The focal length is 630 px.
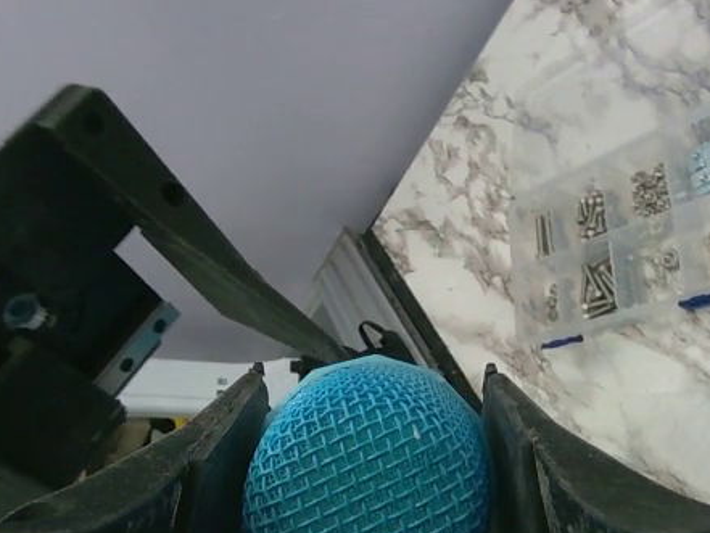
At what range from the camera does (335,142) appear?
772 millimetres

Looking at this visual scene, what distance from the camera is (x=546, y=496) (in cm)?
7.3

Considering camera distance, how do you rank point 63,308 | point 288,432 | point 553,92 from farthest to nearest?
point 553,92, point 63,308, point 288,432

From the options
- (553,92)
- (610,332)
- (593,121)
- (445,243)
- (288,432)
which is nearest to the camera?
(288,432)

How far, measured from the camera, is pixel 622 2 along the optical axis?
56.4 centimetres

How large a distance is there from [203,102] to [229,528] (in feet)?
2.13

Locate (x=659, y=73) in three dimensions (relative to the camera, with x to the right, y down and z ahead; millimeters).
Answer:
(253, -160, 512)

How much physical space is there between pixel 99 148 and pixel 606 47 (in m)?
0.50

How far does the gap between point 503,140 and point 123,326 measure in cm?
48.9

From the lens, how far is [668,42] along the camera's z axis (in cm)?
51.2

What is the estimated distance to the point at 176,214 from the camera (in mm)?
221

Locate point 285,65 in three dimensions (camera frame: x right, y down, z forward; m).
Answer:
(-0.073, -0.215, 0.698)

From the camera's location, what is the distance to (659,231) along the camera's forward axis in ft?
1.54

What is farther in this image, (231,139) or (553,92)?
(231,139)

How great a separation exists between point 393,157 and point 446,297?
230 millimetres

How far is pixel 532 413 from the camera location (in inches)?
4.29

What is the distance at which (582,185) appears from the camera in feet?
1.78

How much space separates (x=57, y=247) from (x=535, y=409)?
0.17m

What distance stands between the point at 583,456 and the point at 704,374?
0.40 metres

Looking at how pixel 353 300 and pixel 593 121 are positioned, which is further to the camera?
pixel 353 300

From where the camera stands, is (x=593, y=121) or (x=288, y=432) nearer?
(x=288, y=432)

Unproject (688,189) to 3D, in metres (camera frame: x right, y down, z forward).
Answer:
(0.251, -0.058, 0.458)

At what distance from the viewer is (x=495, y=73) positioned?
0.69m
